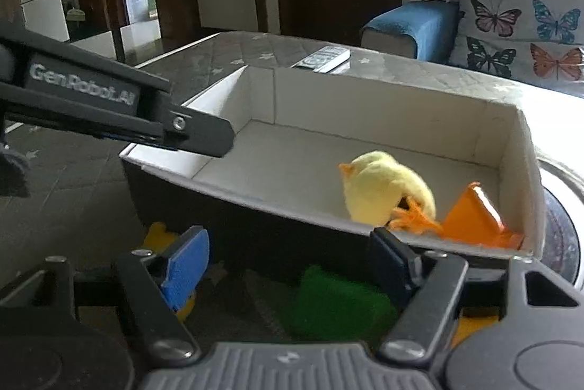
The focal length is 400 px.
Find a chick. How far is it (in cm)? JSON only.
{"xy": [377, 182], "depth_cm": 25.4}
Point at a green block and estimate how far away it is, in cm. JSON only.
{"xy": [333, 309], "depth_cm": 19.8}
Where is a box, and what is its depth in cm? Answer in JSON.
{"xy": [271, 208], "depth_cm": 21.6}
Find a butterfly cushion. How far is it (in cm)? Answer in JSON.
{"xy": [525, 26], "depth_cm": 128.8}
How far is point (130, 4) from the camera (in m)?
3.864
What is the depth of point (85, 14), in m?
3.917
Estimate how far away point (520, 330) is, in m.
0.055
